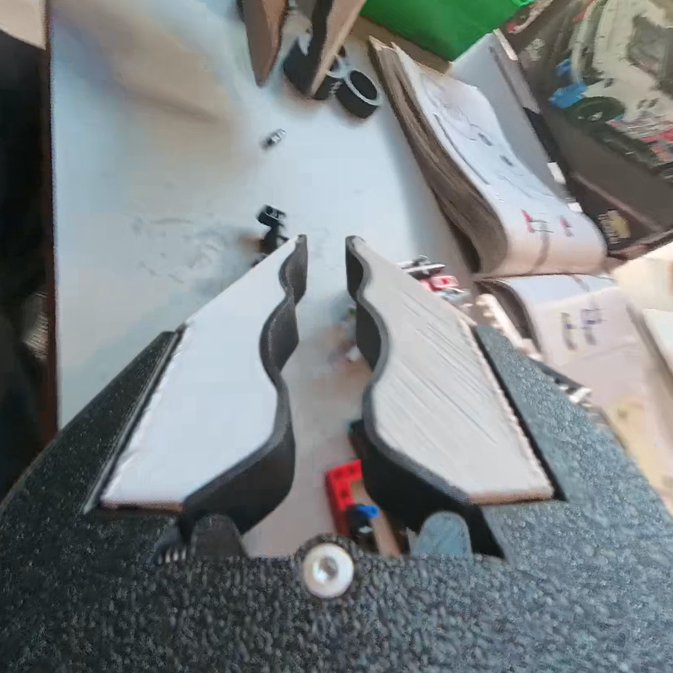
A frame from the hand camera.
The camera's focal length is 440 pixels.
Euclidean the surface at (26,254)–the surface at (462,430): 23.6 cm.
the surface at (202,161) compared to the surface at (462,430), nearer: The surface at (462,430).
the surface at (460,473) z-depth: 7.0 cm.
distant one of the surface at (269,431), the surface at (95,118): The surface at (95,118).
measured depth of the surface at (182,241): 20.8 cm.
the surface at (26,254) range from camera: 21.9 cm.
